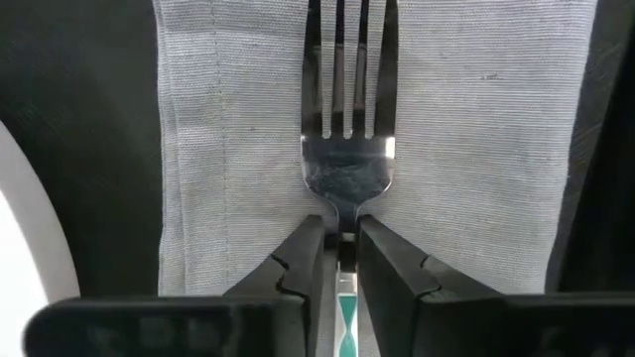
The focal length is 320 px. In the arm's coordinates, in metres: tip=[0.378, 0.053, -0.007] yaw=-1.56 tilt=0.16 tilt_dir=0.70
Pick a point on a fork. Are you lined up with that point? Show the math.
Fork: pixel (346, 164)
Going straight down, the gripper lands at: (346, 234)
Gap right in the picture: about 0.000 m
Gap up in the picture: about 0.024 m
Picture right, in the arm's axes = (cos(yaw), sin(yaw)) = (cos(-1.56), sin(-1.56)) = (0.011, -1.000)
Picture up, in the arm's axes = (-sin(yaw), cos(yaw)) = (1.000, 0.011)
Move = gap right * picture right + gap up * picture up = 0.000 * (0.011, -1.000) + 0.024 * (1.000, 0.011) = (0.024, 0.000) m
Target = tip + move = (0.378, 0.053) + (0.024, 0.000) = (0.402, 0.053) m
Distance to move = sqrt(0.024^2 + 0.000^2) = 0.024 m
Lined up (within 0.02 m)? 0.024 >= 0.02, so no
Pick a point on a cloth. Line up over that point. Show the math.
Cloth: pixel (476, 149)
Going straight down, the gripper lands at: (346, 234)
Gap right in the picture: about 0.041 m
Gap up in the picture: about 0.029 m
Picture right, in the arm's axes = (cos(yaw), sin(yaw)) = (cos(-1.56), sin(-1.56)) = (0.011, -1.000)
Picture up, in the arm's axes = (-sin(yaw), cos(yaw)) = (1.000, 0.011)
Move = gap right * picture right + gap up * picture up = 0.041 * (0.011, -1.000) + 0.029 * (1.000, 0.011) = (0.029, -0.041) m
Target = tip + move = (0.378, 0.053) + (0.029, -0.041) = (0.407, 0.012) m
Distance to move = sqrt(0.029^2 + (-0.041)^2) = 0.050 m
Lined up to begin with (within 0.02 m)? 0.050 >= 0.02, so no
